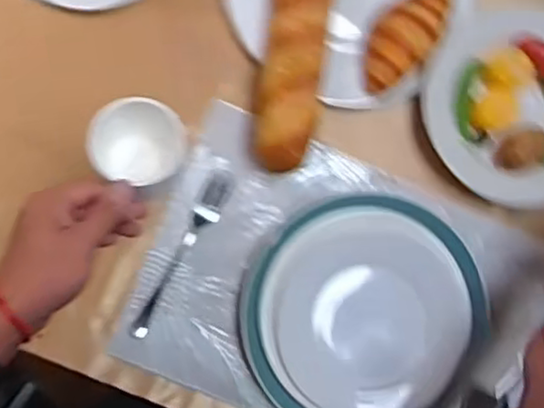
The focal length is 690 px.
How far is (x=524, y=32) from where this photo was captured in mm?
827

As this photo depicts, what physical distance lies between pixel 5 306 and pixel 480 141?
55.9cm

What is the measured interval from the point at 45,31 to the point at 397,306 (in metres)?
0.491

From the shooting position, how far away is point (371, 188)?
80.7 cm

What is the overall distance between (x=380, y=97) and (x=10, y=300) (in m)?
0.466

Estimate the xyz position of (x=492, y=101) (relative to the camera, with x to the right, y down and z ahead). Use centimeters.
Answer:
(25.0, -11.6, 79.8)

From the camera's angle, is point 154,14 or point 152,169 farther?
point 154,14

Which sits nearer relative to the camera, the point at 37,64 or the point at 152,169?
the point at 152,169

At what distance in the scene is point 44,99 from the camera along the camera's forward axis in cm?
75.1

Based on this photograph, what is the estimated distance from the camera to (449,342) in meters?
0.775

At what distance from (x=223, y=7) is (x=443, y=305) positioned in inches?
16.18

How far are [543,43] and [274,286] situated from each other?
42.4 centimetres

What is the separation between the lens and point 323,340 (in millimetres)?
772

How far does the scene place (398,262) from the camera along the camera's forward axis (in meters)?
0.780

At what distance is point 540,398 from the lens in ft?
1.882

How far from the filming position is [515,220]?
827mm

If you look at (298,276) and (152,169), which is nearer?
(152,169)

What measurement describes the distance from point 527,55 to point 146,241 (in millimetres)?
480

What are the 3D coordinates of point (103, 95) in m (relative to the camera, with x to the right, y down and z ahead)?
(-0.185, -0.120, 0.758)

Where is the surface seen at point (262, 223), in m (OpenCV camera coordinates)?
(-0.011, 0.021, 0.777)

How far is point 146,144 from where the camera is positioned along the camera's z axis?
566 millimetres
